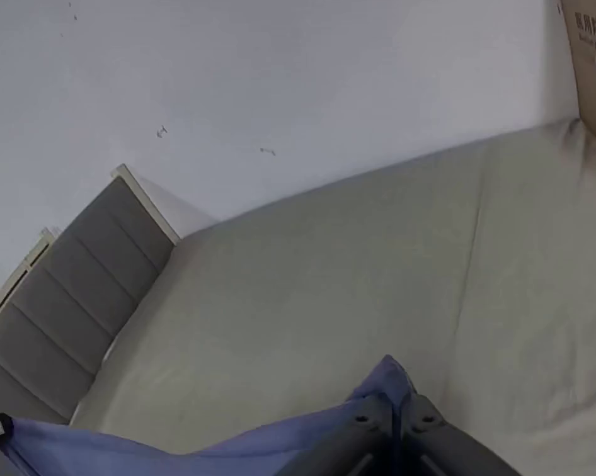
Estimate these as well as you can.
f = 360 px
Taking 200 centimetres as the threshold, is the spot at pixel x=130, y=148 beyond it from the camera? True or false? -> false
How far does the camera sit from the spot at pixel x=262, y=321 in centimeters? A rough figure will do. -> 75 centimetres
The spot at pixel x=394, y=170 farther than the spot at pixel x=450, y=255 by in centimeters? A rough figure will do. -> 36 centimetres
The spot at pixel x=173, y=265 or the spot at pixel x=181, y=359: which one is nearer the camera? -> the spot at pixel x=181, y=359
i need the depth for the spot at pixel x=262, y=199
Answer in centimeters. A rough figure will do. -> 124 centimetres
